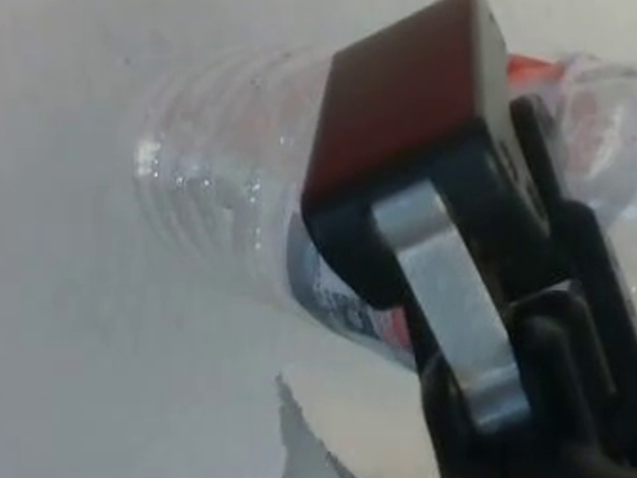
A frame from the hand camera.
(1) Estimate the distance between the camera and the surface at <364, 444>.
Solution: 27.0 inches.
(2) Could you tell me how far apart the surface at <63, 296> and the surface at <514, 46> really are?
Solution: 10.1 inches.
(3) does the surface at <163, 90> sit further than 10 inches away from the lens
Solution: Yes.
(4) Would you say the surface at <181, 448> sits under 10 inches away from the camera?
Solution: No.
